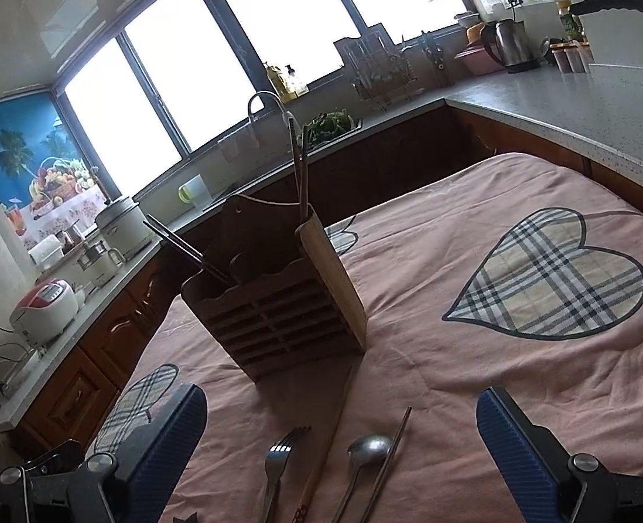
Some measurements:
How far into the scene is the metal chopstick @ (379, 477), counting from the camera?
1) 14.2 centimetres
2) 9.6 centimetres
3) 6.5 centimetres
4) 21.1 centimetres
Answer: 4
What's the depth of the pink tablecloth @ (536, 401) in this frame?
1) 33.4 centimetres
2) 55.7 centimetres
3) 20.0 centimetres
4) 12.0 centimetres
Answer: 3
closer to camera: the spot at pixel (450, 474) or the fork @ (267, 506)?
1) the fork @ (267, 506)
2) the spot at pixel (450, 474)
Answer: 2
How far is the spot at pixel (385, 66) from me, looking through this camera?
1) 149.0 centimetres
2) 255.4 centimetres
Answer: 1
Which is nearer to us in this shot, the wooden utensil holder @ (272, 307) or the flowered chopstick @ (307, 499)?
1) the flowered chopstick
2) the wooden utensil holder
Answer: 1
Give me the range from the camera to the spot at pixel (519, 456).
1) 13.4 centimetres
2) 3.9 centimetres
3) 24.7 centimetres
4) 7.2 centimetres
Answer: 4
